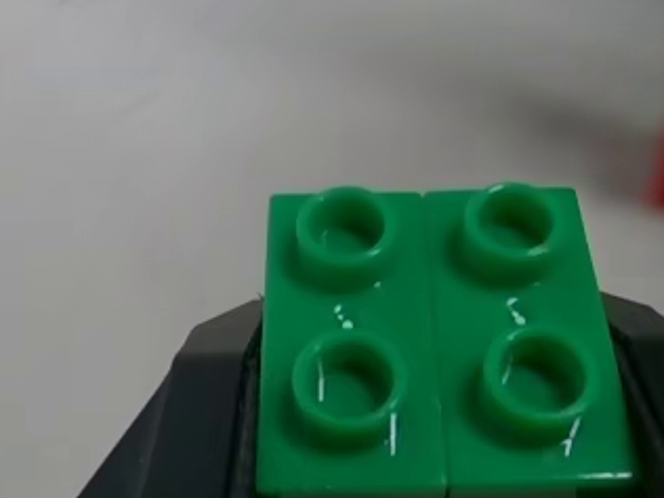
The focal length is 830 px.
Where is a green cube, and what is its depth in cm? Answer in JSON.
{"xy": [351, 467], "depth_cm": 6.8}
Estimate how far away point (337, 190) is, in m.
0.08
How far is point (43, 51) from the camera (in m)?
0.29
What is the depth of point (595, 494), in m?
0.07
